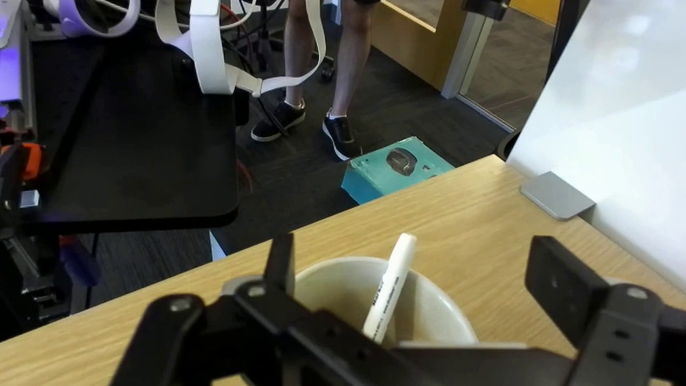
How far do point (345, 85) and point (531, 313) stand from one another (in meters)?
1.333

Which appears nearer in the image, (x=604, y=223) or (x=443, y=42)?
(x=604, y=223)

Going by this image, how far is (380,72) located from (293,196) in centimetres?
174.5

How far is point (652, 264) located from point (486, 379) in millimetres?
439

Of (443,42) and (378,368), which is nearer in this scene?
(378,368)

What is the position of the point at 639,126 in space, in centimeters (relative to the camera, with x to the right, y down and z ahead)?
(26.9, -6.0, 39.7)

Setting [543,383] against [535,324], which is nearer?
[543,383]

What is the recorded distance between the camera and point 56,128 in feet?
1.310

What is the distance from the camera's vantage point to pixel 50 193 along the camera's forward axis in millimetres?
357

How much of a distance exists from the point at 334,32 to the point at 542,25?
1551 millimetres

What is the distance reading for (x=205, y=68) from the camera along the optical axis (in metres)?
0.444

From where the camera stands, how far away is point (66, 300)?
368 millimetres

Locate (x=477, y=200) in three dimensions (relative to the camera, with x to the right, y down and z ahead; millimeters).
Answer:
(138, 8, 445)

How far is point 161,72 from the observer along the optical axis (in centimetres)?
52.3

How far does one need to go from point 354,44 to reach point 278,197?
0.918 m

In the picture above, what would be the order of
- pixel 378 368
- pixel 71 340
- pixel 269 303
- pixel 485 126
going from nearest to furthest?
1. pixel 378 368
2. pixel 269 303
3. pixel 71 340
4. pixel 485 126

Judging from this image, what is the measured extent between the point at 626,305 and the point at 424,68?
2.275 meters

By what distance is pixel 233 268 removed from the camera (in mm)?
336

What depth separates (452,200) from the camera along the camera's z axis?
43.9 centimetres

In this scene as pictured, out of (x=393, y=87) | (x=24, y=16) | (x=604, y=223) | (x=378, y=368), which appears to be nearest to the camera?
(x=378, y=368)

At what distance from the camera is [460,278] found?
0.364m

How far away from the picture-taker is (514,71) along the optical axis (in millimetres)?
2424

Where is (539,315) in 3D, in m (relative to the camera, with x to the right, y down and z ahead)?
(0.157, 0.099, 0.349)
